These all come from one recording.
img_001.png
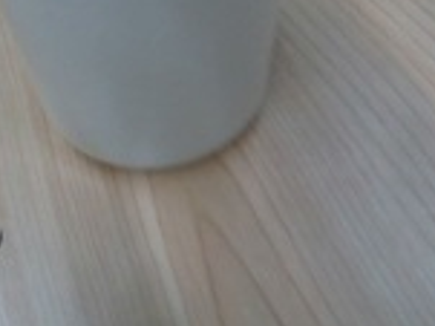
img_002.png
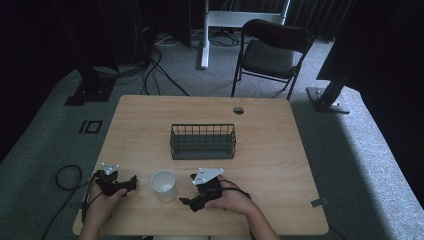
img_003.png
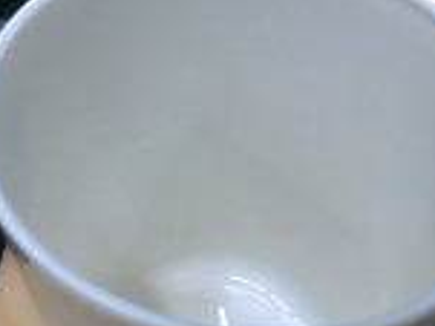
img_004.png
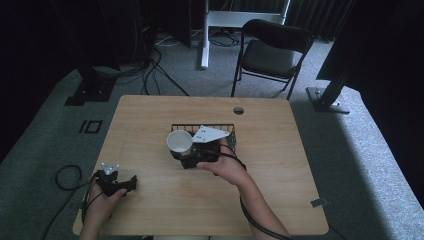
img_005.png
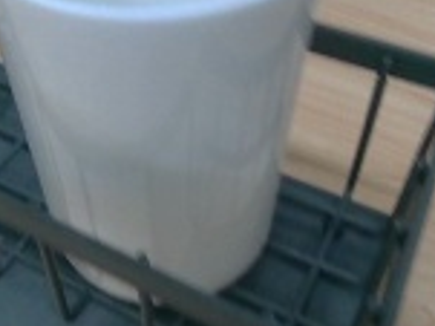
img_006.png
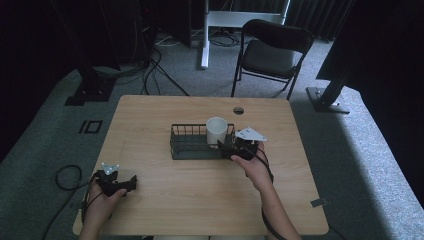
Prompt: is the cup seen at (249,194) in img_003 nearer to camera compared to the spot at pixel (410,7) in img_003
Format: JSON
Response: {"estimate": false}

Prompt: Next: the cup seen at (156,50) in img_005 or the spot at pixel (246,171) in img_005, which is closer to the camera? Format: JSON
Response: {"estimate": "cup seen at (156,50) in img_005"}

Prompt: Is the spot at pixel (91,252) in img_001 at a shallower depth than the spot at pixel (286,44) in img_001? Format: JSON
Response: {"estimate": true}

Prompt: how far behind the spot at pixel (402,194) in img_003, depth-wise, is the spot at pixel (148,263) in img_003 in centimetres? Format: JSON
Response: {"estimate_cm": 4.4}

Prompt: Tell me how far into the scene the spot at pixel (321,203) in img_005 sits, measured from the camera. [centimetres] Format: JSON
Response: {"estimate_cm": 20.6}

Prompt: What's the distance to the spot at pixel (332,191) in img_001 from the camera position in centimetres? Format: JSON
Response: {"estimate_cm": 16.7}

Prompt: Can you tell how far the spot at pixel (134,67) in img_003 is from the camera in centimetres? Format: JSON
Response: {"estimate_cm": 10.9}

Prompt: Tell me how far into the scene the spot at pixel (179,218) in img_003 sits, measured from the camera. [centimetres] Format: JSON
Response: {"estimate_cm": 14.6}

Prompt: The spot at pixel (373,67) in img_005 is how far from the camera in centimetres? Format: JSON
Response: {"estimate_cm": 17.3}

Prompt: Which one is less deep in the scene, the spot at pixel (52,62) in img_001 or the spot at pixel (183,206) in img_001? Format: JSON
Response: {"estimate": "spot at pixel (52,62) in img_001"}

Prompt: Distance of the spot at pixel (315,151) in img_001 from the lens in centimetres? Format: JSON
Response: {"estimate_cm": 17.3}

